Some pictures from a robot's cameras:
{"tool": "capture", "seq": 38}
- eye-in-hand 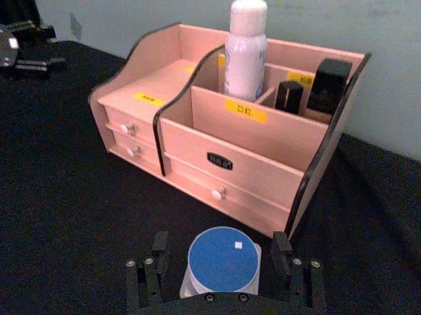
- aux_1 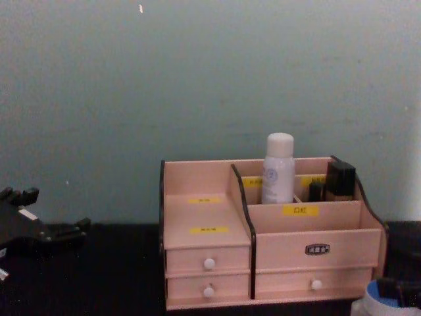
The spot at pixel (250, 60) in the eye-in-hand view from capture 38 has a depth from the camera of 26cm.
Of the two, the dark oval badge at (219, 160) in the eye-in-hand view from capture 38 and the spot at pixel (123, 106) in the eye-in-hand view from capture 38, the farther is the spot at pixel (123, 106) in the eye-in-hand view from capture 38.
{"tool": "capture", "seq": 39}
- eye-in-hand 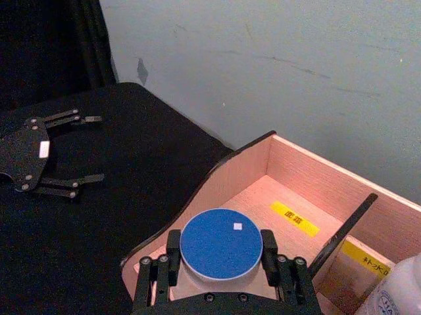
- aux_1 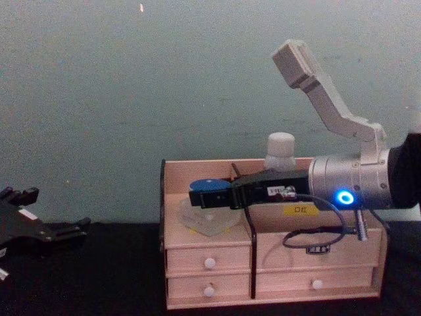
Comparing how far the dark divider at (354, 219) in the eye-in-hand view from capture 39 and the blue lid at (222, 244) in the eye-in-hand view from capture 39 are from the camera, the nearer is the blue lid.
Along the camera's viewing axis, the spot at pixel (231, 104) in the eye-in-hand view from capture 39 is 45cm out.
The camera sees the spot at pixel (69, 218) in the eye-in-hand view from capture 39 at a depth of 36cm.
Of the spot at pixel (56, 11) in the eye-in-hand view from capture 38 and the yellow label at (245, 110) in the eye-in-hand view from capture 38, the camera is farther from the spot at pixel (56, 11) in the eye-in-hand view from capture 38.
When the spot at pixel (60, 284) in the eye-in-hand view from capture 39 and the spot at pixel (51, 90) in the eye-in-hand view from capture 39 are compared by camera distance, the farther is the spot at pixel (51, 90) in the eye-in-hand view from capture 39.
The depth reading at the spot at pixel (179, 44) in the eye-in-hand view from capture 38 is 42cm.
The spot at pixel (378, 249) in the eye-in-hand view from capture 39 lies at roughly 23cm from the camera.
